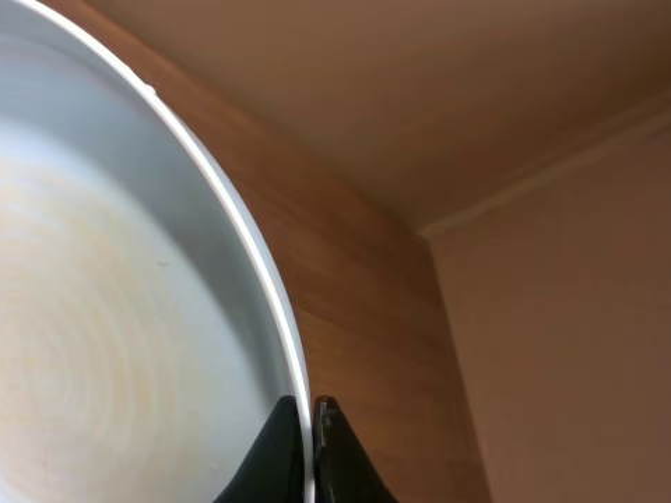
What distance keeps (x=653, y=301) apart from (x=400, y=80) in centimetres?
43.8

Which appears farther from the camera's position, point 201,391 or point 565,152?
point 565,152

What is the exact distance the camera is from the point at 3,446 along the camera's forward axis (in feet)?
0.413

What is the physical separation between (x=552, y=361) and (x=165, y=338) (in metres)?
0.668

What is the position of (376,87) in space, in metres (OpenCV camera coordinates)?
(0.051, -0.205, 0.568)

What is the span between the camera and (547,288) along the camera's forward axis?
2.293 feet

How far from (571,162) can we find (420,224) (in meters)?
0.257

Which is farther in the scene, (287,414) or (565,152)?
(565,152)

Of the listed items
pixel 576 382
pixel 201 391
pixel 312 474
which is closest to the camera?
pixel 312 474

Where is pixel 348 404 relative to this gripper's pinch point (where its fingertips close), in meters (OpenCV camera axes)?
(0.020, 0.130, 0.394)

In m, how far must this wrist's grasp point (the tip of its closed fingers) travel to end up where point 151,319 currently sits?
0.049

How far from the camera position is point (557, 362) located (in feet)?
2.174

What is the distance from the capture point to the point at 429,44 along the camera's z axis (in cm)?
52.4

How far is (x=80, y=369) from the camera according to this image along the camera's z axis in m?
0.119

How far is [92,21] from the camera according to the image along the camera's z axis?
16.46 inches

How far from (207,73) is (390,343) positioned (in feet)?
1.337

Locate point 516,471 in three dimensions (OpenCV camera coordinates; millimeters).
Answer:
(253, 310, 652)

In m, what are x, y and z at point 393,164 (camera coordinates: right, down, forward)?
(0.087, -0.133, 0.700)

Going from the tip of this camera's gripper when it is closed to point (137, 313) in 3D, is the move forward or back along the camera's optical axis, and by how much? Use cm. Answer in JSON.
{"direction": "forward", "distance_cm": 2.1}

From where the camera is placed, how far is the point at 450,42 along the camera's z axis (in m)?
0.526

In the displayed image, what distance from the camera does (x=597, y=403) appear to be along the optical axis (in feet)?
2.036

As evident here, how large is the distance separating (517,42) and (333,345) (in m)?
0.411

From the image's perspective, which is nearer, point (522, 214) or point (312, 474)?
point (312, 474)

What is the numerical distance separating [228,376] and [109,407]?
36 millimetres

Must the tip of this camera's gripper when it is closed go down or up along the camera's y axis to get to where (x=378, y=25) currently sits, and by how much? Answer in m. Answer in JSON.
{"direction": "up", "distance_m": 0.281}

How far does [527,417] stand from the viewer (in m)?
0.664

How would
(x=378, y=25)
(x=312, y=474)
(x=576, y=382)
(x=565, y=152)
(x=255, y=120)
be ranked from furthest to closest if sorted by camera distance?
1. (x=565, y=152)
2. (x=576, y=382)
3. (x=255, y=120)
4. (x=378, y=25)
5. (x=312, y=474)
